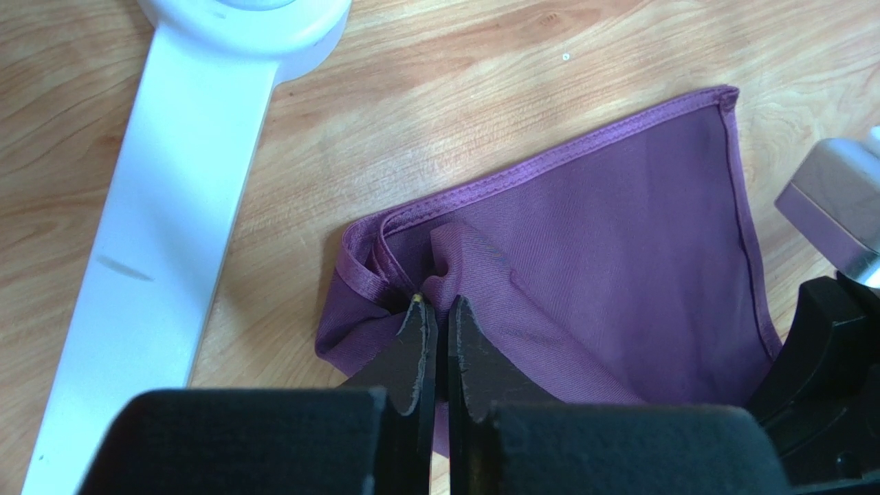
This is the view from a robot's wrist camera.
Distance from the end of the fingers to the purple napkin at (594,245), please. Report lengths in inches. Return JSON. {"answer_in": 3.2}
